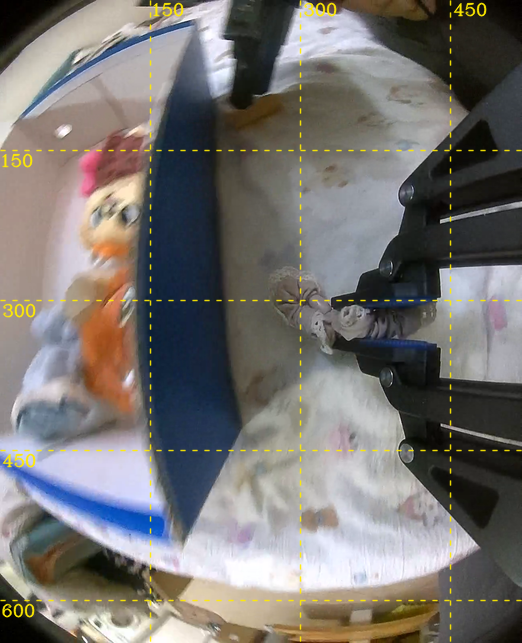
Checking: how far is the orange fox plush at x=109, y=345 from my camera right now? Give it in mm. Roughly 120 mm.
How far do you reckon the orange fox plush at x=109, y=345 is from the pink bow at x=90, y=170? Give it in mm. Roughly 176 mm.
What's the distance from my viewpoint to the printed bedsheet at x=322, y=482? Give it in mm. Roughly 134 mm.
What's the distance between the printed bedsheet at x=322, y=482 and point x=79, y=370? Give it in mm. Roughly 182 mm.
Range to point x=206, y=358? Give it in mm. Roughly 104 mm.
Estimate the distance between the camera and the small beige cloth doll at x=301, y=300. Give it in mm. Roughly 128 mm.
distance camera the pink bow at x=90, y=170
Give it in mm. Roughly 149 mm.
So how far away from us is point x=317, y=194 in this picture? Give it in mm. Roughly 143 mm.
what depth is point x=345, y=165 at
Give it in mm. Roughly 137 mm.
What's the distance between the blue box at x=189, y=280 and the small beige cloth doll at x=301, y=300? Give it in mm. Roughly 61 mm.
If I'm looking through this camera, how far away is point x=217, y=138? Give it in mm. Roughly 164 mm.
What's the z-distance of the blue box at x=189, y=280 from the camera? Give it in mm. Roughly 90 mm.
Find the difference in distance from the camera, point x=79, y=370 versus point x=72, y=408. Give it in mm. Roughly 25 mm.
